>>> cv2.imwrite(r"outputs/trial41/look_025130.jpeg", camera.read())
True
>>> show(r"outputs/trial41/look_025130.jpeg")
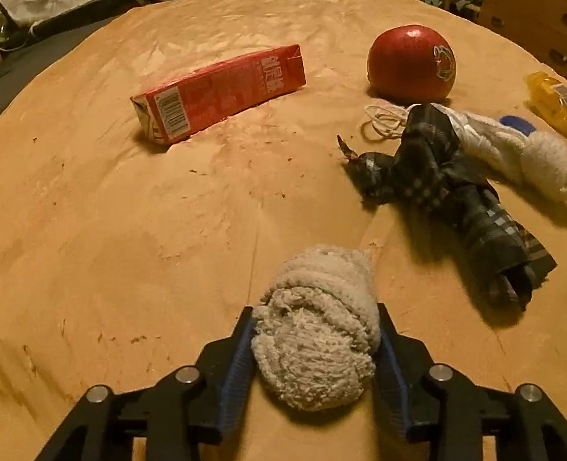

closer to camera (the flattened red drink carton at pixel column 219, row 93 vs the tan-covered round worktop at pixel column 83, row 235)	The tan-covered round worktop.
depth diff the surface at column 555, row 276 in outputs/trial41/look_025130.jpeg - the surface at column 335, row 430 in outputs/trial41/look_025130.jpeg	3.3 cm.
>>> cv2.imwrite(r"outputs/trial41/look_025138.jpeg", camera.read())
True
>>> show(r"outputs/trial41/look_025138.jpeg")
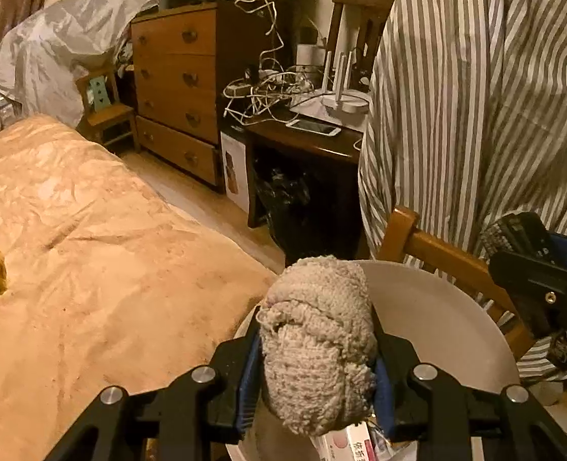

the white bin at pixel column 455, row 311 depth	29.4 cm.
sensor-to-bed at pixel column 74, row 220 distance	40.5 cm.
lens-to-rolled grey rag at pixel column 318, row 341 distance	8.5 cm.
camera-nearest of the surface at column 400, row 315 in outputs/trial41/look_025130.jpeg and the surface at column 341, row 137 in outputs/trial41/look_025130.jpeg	The surface at column 400, row 315 in outputs/trial41/look_025130.jpeg.
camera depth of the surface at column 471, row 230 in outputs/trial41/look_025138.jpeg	61.4 cm.
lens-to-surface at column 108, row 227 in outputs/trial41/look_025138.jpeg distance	39.4 cm.
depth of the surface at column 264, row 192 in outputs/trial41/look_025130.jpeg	16.6 cm.
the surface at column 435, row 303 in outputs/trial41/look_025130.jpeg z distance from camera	12.3 cm.
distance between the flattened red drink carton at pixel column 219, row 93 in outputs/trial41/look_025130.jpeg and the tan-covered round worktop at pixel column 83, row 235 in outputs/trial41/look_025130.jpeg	13.0 cm.
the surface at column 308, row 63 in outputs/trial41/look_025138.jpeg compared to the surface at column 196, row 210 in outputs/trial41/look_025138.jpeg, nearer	The surface at column 308, row 63 in outputs/trial41/look_025138.jpeg.
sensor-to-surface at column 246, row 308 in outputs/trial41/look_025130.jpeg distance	11.8 cm.
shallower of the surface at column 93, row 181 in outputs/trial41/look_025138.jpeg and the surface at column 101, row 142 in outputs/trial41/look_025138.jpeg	The surface at column 93, row 181 in outputs/trial41/look_025138.jpeg.
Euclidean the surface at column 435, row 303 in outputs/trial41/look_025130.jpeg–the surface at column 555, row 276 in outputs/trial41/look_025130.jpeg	8.7 cm.
